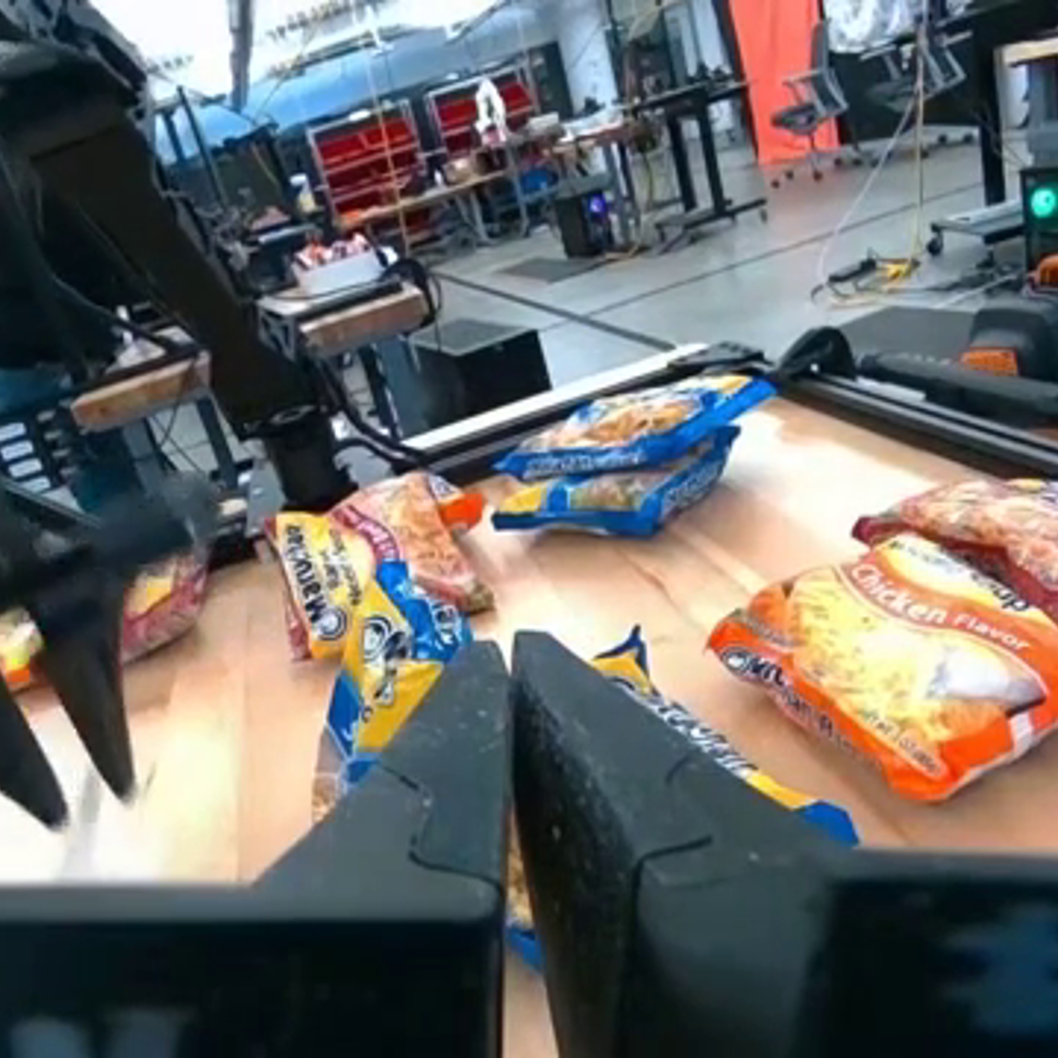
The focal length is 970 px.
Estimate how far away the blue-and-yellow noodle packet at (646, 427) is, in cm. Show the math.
Actual size ≈ 17.0 cm
Edge pixels: (499, 461), (763, 402)
Size in pixels = √((763 − 499)² + (461 − 402)²) = 271 px
Distance = focal length × actual size ÷ size in pixels = 970 × 17.0 ÷ 271 = 60.8 cm
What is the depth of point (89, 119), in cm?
51.1
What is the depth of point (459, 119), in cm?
503.2
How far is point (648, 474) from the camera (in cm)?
56.7
